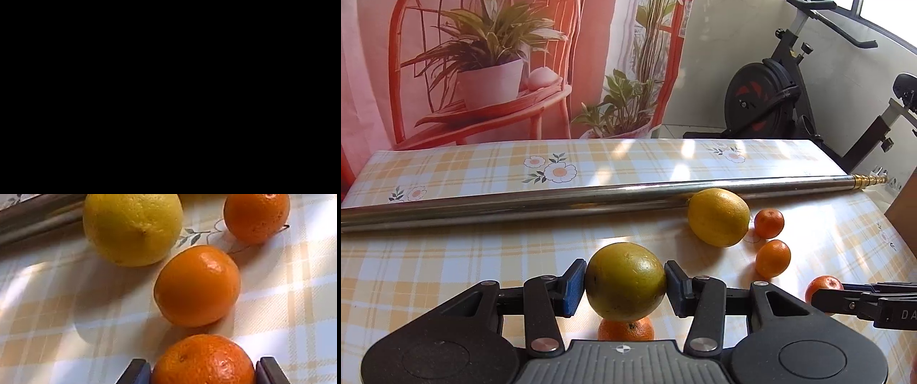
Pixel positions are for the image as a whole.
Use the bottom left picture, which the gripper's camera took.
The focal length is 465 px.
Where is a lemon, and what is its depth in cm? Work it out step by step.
Position in the image: (133, 216)
Edges: (82, 217), (182, 217)
Size in pixels = 182 - 82 = 100 px
True size ≈ 5.5 cm
Depth = focal length * true size / size in pixels = 465 * 5.5 / 100 = 25.6 cm
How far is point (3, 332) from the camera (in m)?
0.285
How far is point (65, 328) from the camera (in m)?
0.262
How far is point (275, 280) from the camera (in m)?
0.222
